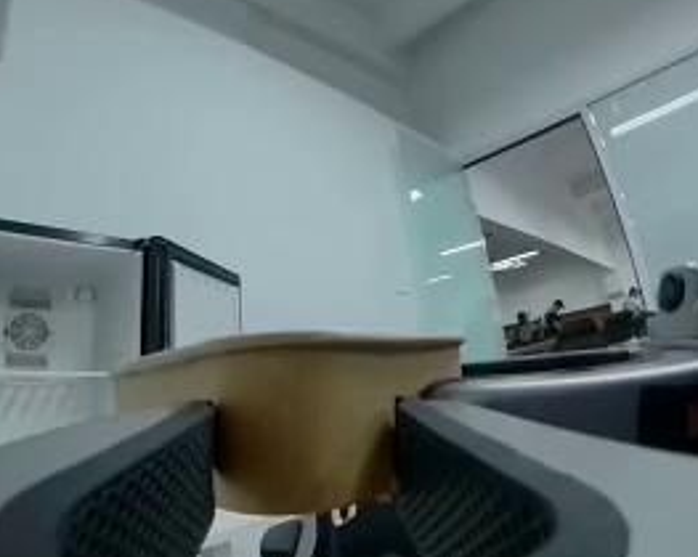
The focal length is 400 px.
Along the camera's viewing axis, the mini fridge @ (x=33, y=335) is 2.3ft out.
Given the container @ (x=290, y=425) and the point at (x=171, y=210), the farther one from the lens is the point at (x=171, y=210).
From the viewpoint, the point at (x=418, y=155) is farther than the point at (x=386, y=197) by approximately 1.3ft.
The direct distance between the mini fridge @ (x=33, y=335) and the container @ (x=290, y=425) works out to 3.0ft.
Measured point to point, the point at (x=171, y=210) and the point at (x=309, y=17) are 5.7ft apart.
